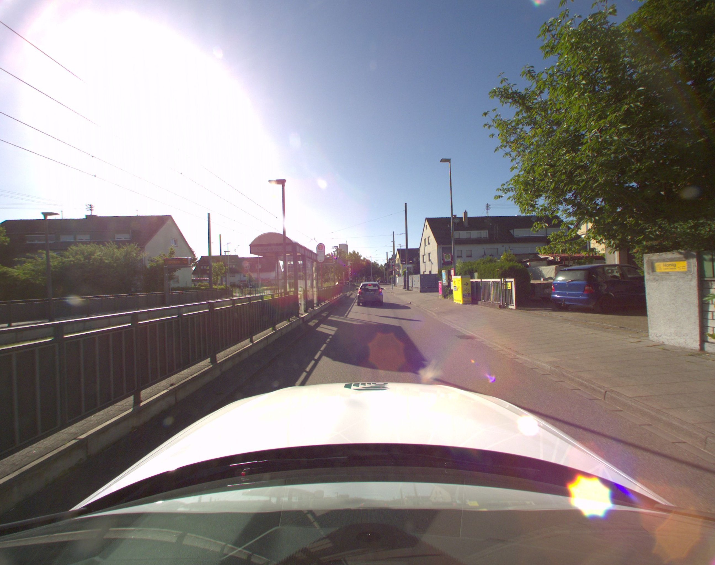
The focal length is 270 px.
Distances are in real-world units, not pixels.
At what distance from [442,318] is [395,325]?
2.72m

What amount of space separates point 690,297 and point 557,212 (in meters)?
3.50

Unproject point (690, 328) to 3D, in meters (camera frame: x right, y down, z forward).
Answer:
(5.65, 0.81, 4.62)

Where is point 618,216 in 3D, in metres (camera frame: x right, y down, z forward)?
(5.93, -1.47, 6.20)

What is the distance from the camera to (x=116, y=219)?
124 ft

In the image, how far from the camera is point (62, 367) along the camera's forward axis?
7.20 feet

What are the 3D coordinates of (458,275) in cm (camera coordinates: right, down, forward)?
(604, -36, 1695)

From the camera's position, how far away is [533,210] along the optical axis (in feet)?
24.6

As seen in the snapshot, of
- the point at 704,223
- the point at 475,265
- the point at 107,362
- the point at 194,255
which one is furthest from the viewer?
the point at 194,255

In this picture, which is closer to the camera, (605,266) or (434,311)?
(605,266)

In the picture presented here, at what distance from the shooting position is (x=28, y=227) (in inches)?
1440

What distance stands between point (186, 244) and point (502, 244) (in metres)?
49.8

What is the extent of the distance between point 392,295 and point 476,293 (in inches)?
562

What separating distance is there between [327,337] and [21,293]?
3105 centimetres

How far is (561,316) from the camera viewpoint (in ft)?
27.7

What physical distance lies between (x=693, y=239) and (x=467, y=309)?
7655 mm

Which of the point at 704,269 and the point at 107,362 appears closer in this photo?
the point at 107,362

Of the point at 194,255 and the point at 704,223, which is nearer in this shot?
the point at 704,223

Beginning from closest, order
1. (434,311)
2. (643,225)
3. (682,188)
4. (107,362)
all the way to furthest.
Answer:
(107,362)
(682,188)
(643,225)
(434,311)

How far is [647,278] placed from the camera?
5.21m

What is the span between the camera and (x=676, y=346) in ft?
15.6

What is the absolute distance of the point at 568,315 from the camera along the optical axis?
334 inches

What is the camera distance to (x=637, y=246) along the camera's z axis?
212 inches
